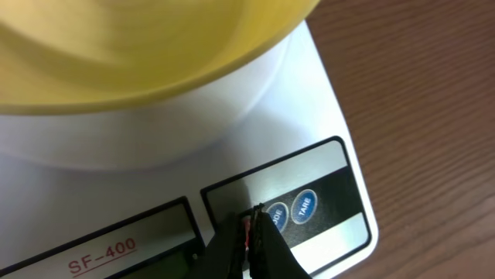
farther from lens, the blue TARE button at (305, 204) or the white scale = the blue TARE button
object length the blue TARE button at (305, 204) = 0.016 meters
